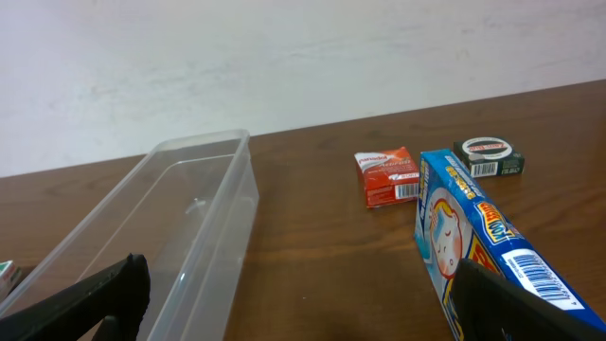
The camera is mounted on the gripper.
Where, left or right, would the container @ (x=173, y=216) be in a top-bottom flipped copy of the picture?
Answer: left
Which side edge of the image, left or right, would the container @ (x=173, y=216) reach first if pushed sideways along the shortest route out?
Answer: left
